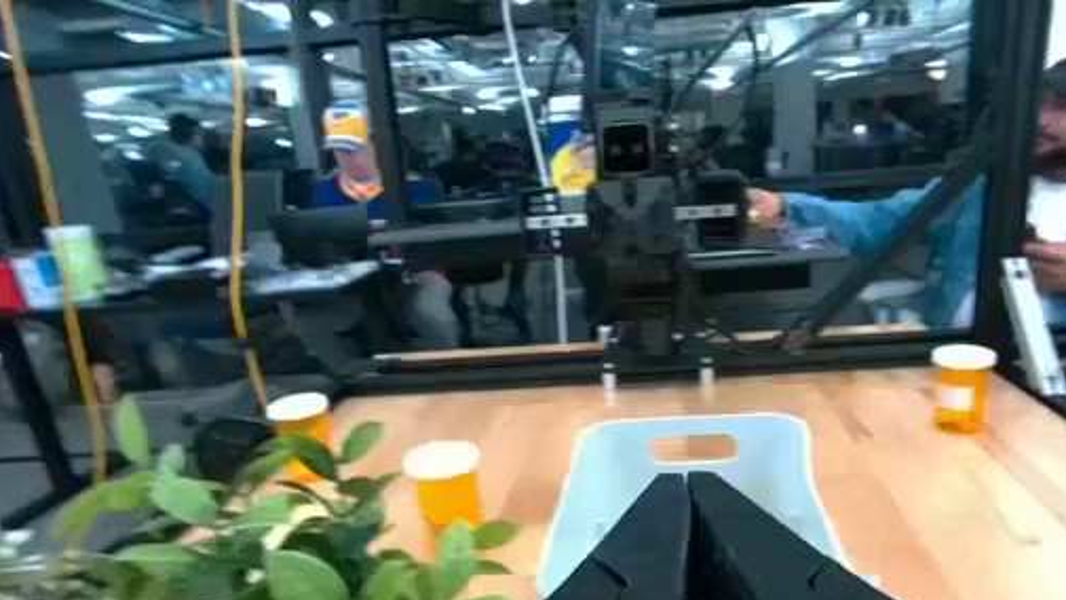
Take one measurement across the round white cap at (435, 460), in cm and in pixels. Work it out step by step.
True span ≈ 4.6 cm
Endpoints: (404, 460), (478, 460)
Apparent span = 478 − 404 = 74 px
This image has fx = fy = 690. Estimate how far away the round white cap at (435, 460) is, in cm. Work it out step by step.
Distance from the camera = focal length × true span / apparent span = 690 × 4.6 / 74 = 42.9 cm
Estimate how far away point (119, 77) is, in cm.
255.9
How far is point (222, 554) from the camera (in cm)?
19.2
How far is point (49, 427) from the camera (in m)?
2.02
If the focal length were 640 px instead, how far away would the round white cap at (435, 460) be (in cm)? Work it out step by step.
Distance from the camera = focal length × true span / apparent span = 640 × 4.6 / 74 = 39.8 cm
